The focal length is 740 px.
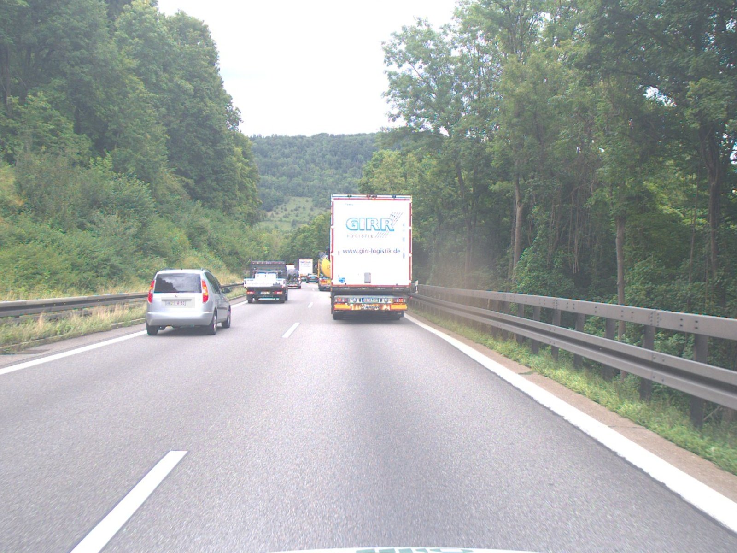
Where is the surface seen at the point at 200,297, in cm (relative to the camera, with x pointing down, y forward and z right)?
(45, 1743, -393)

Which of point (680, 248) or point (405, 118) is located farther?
point (405, 118)

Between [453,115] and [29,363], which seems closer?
[29,363]

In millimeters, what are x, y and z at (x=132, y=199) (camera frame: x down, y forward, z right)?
(-4174, 42564, -13477)

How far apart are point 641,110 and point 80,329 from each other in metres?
15.9

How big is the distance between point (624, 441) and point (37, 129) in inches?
2149

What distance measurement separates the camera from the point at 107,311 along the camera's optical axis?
69.7 ft

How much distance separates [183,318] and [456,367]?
7.68m

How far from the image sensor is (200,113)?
77711 millimetres

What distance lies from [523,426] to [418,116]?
1537 inches

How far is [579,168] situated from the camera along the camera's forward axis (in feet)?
88.3

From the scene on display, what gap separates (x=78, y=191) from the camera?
40367mm

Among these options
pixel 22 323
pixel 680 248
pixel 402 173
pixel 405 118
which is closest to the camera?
pixel 22 323

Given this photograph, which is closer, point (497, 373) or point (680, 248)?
point (497, 373)

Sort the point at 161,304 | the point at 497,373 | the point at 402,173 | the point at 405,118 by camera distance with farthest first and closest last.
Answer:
the point at 402,173 → the point at 405,118 → the point at 161,304 → the point at 497,373

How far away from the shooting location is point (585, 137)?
2616 cm

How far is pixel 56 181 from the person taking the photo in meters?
38.9

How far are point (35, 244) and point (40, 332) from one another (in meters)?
14.4

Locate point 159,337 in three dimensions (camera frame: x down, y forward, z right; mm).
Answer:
(1401, 18123, -5088)

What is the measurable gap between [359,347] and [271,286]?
78.4 ft

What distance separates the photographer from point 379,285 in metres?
22.7

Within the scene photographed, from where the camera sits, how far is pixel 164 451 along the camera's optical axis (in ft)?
20.8

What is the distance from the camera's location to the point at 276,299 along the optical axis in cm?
3991
